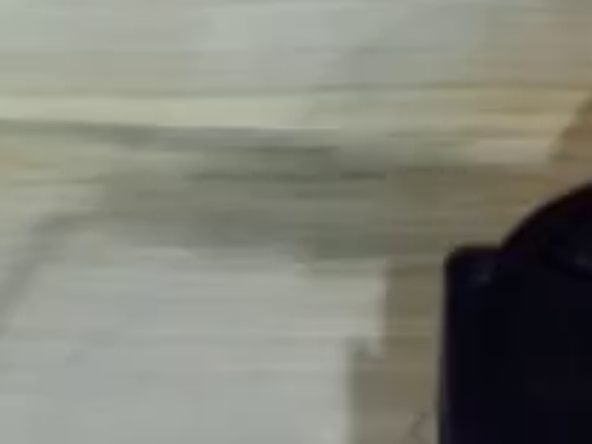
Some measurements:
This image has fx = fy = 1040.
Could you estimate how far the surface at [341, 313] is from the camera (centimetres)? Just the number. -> 34.9
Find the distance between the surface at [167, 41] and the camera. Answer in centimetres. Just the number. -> 36.9
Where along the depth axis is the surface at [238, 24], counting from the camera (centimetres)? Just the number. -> 36.8
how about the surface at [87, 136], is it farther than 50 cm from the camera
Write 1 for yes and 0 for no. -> 0
